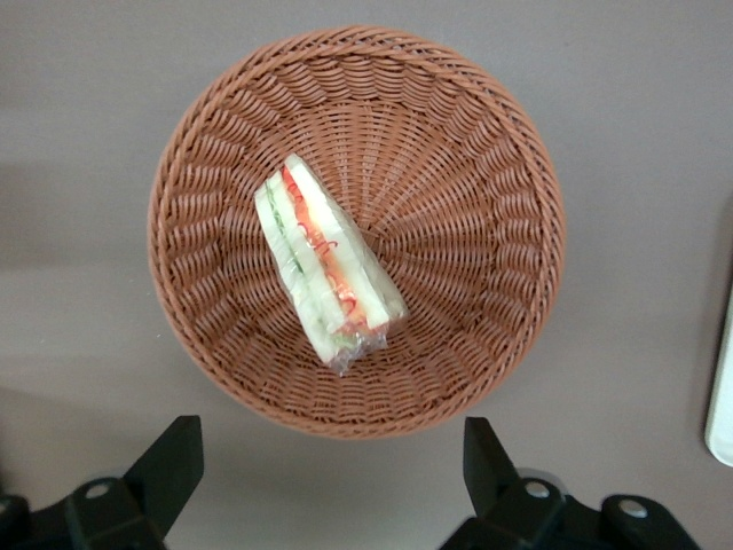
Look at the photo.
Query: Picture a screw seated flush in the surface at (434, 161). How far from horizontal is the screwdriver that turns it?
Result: 85 degrees
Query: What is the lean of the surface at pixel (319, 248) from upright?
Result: 47 degrees
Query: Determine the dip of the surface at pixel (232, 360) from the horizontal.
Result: 60 degrees
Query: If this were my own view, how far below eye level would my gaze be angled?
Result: 76 degrees
